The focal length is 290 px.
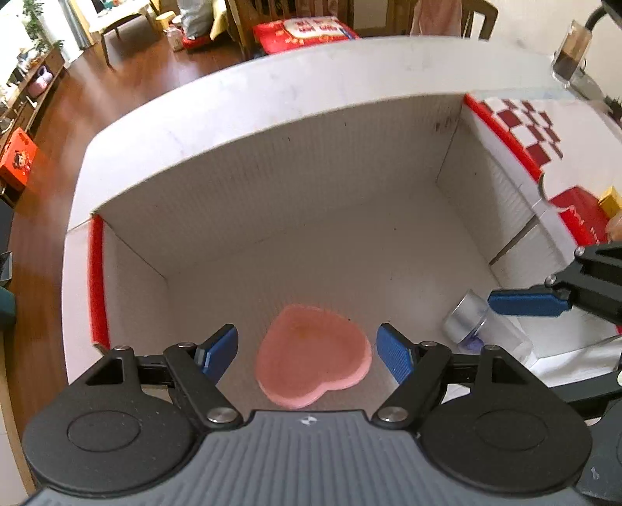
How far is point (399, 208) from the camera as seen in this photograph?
0.837ft

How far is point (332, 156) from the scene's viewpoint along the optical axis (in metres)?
0.200

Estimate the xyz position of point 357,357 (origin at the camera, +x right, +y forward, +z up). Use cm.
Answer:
(3.3, 18.7, -6.5)

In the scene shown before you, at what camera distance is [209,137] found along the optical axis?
310 mm

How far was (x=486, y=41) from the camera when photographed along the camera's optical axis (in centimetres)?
42.3

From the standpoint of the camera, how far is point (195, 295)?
0.231 metres

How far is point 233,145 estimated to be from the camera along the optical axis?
0.543ft

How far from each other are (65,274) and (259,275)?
0.240 meters

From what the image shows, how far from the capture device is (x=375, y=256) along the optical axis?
23.9 cm

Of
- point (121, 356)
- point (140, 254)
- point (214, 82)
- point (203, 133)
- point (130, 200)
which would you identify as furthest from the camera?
point (214, 82)

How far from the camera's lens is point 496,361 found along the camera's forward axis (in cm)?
8.0

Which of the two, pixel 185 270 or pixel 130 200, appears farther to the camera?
pixel 185 270

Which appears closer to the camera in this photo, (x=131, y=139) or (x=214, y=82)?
(x=131, y=139)

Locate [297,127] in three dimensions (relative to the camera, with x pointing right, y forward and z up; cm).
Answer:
(-0.7, 17.1, 8.3)

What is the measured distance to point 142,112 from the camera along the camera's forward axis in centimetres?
34.8

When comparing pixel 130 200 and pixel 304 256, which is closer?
pixel 130 200

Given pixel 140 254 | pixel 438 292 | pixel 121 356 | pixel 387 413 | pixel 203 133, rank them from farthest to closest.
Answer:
pixel 203 133
pixel 438 292
pixel 140 254
pixel 121 356
pixel 387 413

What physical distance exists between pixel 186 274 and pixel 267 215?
0.289ft

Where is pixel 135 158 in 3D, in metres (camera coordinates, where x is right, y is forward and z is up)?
(-0.220, 0.309, 0.129)

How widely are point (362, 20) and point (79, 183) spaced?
2123mm

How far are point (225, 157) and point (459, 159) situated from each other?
18.9 centimetres

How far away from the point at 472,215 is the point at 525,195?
7.1 centimetres

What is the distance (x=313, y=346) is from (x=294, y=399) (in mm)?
41
